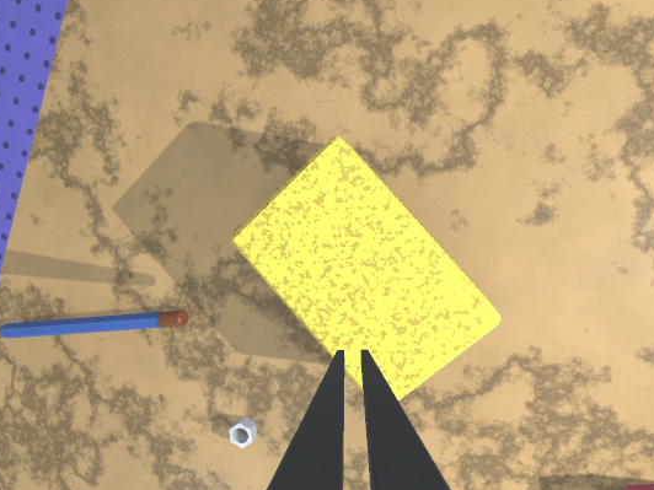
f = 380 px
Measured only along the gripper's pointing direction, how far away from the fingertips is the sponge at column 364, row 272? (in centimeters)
1.8 cm or so.

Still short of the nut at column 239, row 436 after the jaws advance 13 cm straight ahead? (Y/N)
N

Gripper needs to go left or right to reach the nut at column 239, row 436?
Left, that's it.

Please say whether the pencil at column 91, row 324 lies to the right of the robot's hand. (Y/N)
N

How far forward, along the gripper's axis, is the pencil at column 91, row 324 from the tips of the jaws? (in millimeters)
74 mm more.

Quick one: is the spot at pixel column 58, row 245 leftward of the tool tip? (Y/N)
Y

